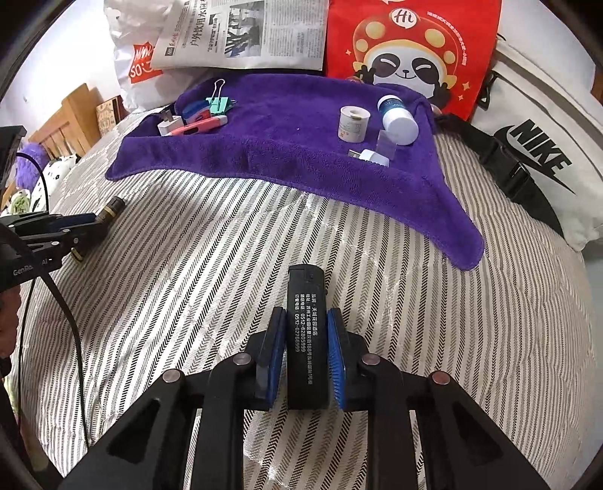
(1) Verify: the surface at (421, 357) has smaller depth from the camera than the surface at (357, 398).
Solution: No
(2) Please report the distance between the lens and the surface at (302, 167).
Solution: Estimated at 157mm.
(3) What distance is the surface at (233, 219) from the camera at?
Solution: Looks like 164mm.
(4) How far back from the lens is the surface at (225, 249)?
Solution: 151mm from the camera.
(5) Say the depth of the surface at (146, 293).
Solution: Depth: 132mm.
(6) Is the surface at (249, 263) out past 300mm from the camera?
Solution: No
